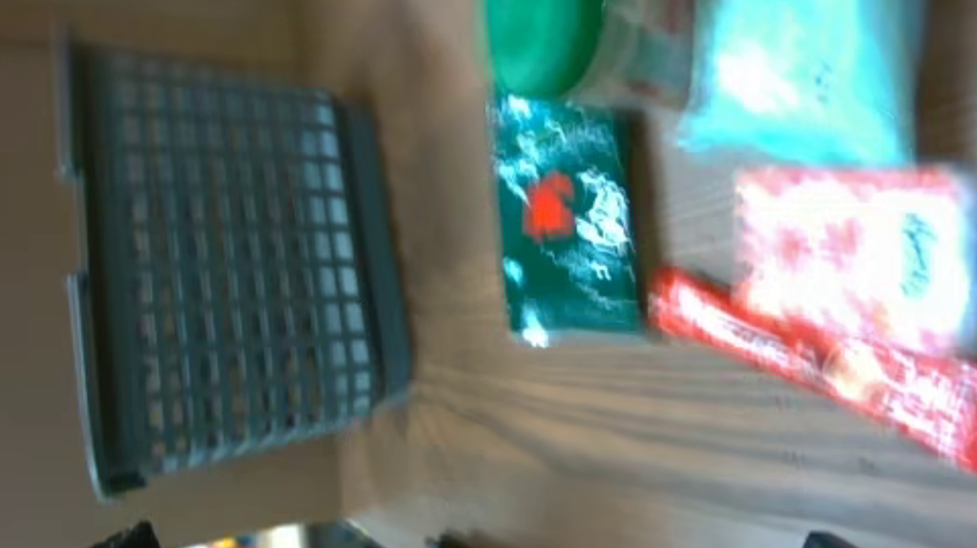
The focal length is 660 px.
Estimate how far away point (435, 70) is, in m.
0.538
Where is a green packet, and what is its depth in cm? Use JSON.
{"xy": [557, 141], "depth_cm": 35.6}
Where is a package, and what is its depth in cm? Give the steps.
Position in the image: (874, 250)
Edges: (872, 171), (872, 339)
Size in pixels = 339 − 171 = 168 px
Actual size ≈ 5.1 cm
Distance = focal length × actual size ÷ size in pixels = 660 × 5.1 ÷ 168 = 20.0 cm
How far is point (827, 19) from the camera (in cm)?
19.5
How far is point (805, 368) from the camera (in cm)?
23.4
